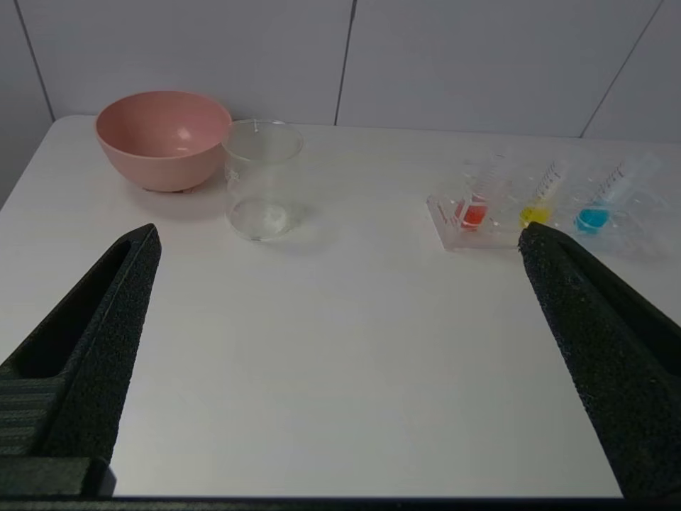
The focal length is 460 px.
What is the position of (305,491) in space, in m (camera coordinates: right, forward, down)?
(-0.026, 0.326, 0.168)

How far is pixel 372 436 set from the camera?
36.1 centimetres

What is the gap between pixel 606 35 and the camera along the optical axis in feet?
2.095

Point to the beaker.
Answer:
(262, 182)

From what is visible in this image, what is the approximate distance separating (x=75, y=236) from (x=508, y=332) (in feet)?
1.451

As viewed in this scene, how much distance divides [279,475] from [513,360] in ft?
0.761

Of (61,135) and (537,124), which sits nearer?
(61,135)

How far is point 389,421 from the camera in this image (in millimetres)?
371

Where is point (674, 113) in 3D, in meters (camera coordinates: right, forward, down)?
(0.515, 0.747, -0.220)

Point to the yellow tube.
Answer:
[539,207]

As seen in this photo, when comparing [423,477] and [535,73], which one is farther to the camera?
[535,73]

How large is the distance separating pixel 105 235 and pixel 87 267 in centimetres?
4.5

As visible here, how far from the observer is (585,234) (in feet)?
1.844

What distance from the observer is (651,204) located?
24.32 inches

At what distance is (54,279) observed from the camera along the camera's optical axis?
1.349 feet

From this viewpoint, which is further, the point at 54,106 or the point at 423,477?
the point at 54,106

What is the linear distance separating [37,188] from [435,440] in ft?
1.587

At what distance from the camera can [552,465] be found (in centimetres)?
36.9

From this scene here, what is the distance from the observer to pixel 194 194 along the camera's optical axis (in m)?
0.518
